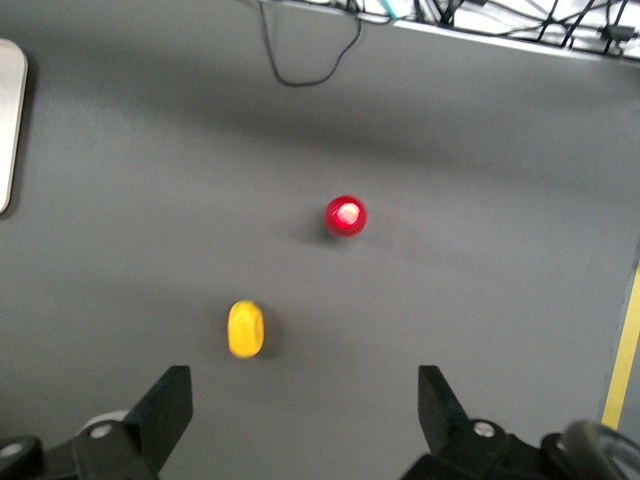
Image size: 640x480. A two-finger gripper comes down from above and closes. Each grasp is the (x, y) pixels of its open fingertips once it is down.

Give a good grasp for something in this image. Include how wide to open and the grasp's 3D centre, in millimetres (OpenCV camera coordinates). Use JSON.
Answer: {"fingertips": [[326, 194], [364, 238]], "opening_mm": 70, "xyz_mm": [25, -29, 470]}

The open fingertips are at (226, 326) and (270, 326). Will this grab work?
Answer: Yes

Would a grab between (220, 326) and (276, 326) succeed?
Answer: Yes

